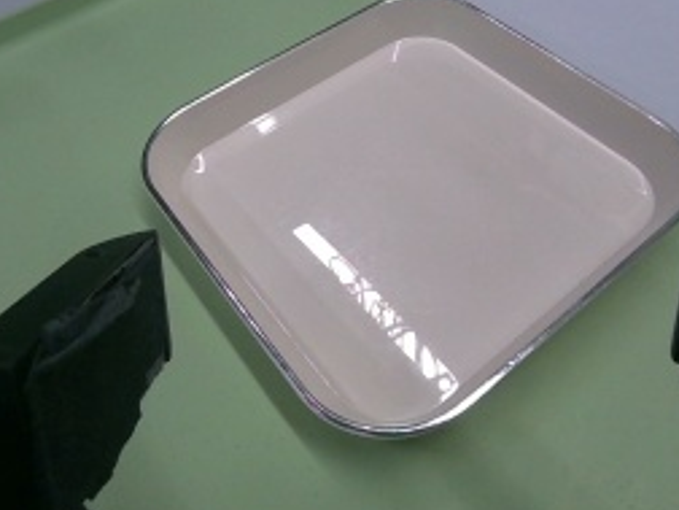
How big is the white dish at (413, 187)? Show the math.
Physical size ≈ 15.2 cm
Opposite edges: (248, 323), (553, 58)
Size in the image = √((553 − 248)² + (323 − 58)²) = 404 px
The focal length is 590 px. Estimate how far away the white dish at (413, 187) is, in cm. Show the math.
Depth = focal length × physical size ÷ size in the image = 590 × 15.2 ÷ 404 = 22.2 cm
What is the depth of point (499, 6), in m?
0.281
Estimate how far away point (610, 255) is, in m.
0.194
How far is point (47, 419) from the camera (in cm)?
6.1
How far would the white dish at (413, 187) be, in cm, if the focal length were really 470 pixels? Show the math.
Depth = focal length × physical size ÷ size in the image = 470 × 15.2 ÷ 404 = 17.7 cm
